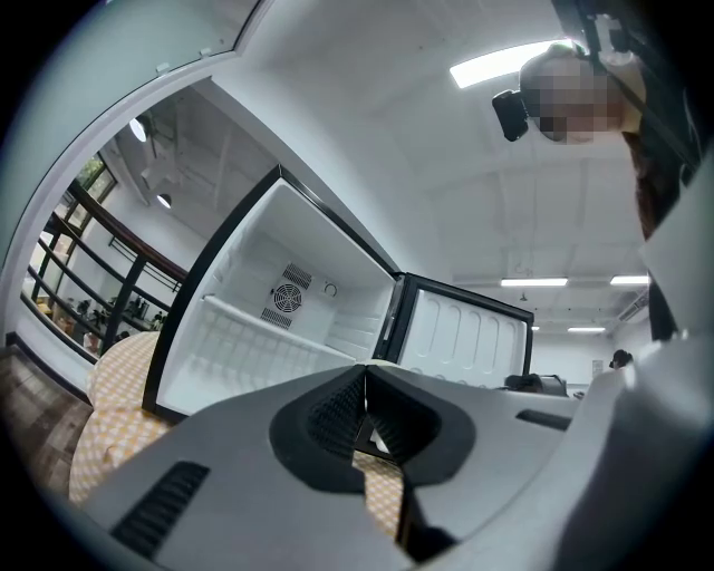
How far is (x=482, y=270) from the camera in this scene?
3.48 metres

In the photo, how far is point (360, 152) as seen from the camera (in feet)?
5.63

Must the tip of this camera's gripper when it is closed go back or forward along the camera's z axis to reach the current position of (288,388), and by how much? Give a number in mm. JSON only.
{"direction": "back", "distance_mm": 36}

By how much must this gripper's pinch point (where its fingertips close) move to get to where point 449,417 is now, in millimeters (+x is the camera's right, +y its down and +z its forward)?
(26, -3, -60)

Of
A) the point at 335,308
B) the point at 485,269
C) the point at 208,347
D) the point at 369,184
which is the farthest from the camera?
the point at 485,269

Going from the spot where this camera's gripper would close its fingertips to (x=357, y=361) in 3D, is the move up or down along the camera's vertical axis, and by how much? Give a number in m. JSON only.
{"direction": "down", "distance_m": 0.139}

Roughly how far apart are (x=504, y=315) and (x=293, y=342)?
1.977 feet

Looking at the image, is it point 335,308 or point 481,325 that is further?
point 335,308

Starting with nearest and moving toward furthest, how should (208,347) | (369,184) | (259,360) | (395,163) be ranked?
1. (208,347)
2. (259,360)
3. (369,184)
4. (395,163)

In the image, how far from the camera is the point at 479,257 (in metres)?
3.20

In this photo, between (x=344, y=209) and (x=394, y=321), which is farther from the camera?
(x=344, y=209)

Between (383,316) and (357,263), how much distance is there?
150 mm

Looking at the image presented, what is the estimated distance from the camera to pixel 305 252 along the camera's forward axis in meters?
0.46

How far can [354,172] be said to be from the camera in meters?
1.63

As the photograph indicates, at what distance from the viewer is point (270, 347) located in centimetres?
42.0

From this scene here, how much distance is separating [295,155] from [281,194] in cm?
126.5

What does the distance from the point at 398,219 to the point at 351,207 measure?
0.94 metres

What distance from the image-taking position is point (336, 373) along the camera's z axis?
3.72 inches

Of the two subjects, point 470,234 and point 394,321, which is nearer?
point 394,321

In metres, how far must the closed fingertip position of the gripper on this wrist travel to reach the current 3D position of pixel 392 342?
0.28

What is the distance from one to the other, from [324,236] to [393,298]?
0.23 m

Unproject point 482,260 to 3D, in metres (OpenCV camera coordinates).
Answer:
(2.747, -0.550, 3.227)

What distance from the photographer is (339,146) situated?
4.849 feet

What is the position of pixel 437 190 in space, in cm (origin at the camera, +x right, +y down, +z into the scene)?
(129.8, -155.8, 239.6)

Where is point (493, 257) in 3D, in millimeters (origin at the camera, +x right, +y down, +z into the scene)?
(2901, -605, 3030)

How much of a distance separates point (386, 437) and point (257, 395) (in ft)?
0.27

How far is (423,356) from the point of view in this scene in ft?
1.18
